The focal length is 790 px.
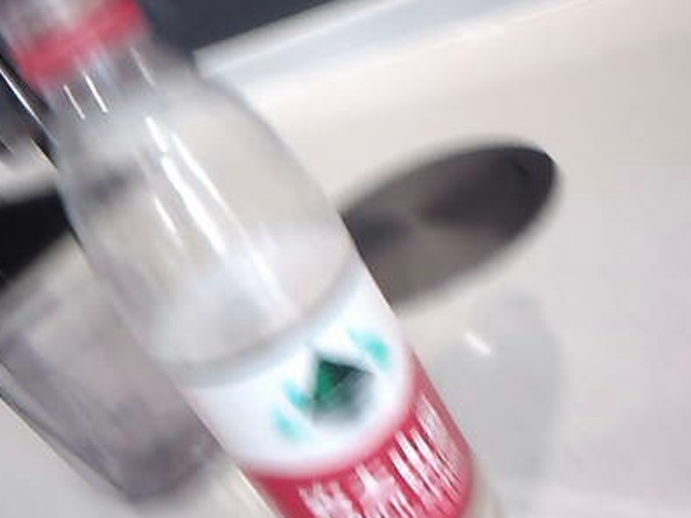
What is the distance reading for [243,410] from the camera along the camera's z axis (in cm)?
20.6

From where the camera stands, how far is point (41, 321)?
1.198 ft

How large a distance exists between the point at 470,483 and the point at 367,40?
1.952ft

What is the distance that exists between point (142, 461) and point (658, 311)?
0.227m

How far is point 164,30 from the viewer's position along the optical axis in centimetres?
90.5

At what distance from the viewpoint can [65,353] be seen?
35.7 cm

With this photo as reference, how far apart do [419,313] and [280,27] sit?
1.672ft

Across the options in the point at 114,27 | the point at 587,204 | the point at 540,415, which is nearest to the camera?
the point at 114,27

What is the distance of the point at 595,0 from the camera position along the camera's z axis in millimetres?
626

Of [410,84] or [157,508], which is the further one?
[410,84]

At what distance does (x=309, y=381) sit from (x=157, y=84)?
0.083 m

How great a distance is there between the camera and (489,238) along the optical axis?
1.417 ft

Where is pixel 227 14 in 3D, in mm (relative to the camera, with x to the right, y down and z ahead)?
(-127, -263, 849)

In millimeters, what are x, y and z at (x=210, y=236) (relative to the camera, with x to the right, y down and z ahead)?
(-33, -6, 191)

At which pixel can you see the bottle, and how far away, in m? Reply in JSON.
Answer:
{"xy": [248, 299], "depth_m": 0.197}

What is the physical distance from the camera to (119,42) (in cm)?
18.0

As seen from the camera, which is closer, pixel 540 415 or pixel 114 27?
pixel 114 27

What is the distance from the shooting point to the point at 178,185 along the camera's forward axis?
0.187 meters
